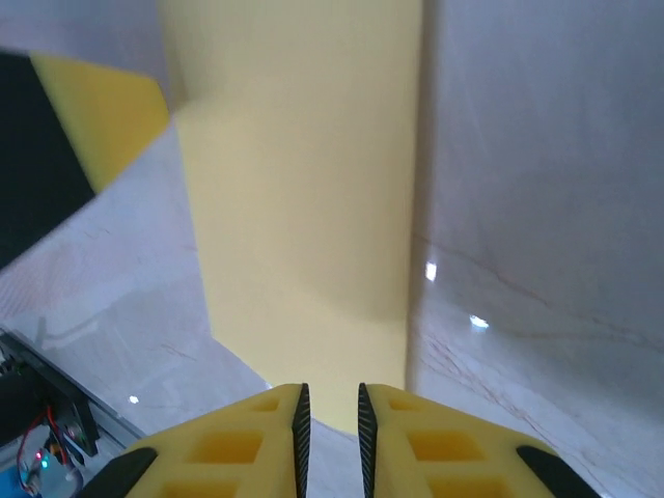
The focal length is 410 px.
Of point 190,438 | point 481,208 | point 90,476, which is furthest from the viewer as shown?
point 90,476

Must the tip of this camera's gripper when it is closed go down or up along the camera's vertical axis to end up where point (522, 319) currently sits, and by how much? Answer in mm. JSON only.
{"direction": "up", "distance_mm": 19}

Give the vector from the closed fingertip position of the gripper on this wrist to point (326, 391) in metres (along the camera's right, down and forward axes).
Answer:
(-0.002, 0.016, 0.056)

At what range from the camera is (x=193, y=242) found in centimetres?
16.9

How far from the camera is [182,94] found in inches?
5.60

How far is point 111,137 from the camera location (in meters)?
0.109

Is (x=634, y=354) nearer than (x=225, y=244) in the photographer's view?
Yes

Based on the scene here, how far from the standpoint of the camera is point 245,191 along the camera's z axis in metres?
0.139

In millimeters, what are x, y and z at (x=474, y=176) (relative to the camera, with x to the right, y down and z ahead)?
(33, -17, 91)

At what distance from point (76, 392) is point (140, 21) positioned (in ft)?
1.083

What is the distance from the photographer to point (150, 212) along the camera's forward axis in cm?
18.1

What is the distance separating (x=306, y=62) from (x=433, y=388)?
9.8 cm

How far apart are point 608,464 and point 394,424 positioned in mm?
63

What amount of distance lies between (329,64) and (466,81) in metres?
0.036

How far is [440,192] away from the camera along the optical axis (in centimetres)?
9.7

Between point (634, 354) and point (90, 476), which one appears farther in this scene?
point (90, 476)

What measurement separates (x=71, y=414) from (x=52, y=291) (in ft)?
0.433

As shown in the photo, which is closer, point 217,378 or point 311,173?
point 311,173

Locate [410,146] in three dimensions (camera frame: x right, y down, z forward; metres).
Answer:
(0.020, -0.025, 0.098)

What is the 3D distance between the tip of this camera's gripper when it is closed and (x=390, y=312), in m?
0.035

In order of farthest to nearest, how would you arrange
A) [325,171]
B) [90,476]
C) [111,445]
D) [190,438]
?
[90,476]
[111,445]
[325,171]
[190,438]

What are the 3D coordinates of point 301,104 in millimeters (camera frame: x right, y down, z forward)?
(-7, -41, 113)

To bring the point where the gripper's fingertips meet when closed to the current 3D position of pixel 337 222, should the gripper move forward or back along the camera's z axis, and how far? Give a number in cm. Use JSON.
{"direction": "forward", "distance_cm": 2.7}

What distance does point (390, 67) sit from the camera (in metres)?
0.094

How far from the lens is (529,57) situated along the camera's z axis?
0.077 meters

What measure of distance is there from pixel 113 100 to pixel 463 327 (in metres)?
0.112

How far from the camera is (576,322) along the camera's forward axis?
0.088 meters
